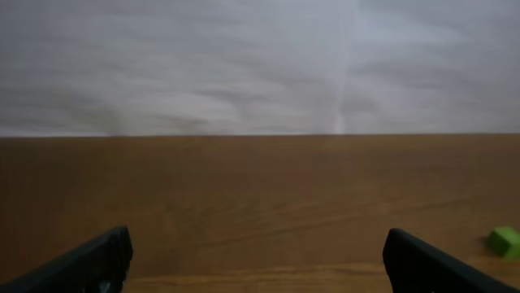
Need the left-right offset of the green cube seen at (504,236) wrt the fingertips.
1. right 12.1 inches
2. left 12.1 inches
1. right 12.1 inches
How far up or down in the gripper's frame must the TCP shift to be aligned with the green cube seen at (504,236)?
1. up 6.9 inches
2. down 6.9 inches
2. down 6.9 inches
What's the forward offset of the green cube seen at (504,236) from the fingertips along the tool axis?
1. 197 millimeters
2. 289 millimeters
1. 197 millimeters
